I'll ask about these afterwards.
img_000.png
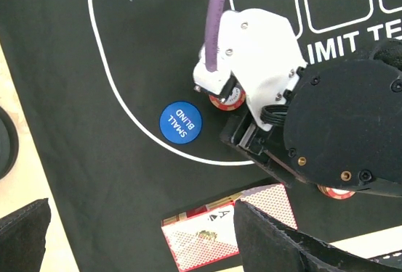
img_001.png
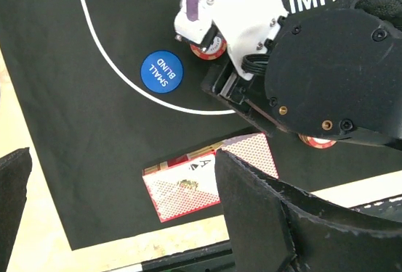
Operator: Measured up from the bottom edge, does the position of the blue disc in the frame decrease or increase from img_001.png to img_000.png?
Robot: Decrease
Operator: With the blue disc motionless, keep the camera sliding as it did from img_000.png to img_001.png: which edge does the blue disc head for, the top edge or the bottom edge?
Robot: The top edge
